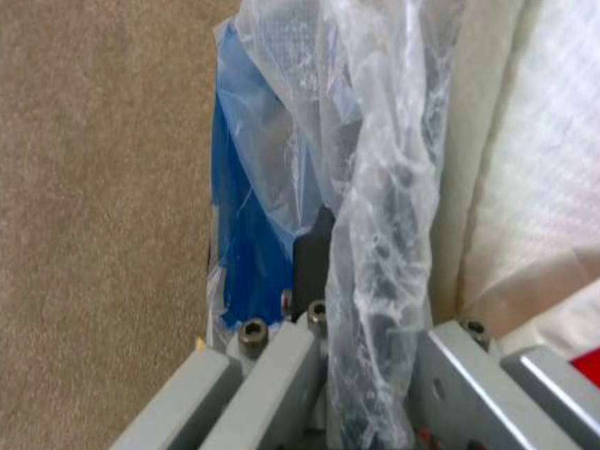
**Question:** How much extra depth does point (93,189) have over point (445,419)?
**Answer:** Behind point (445,419), at a greater camera distance, sits point (93,189), by 30.8 cm.

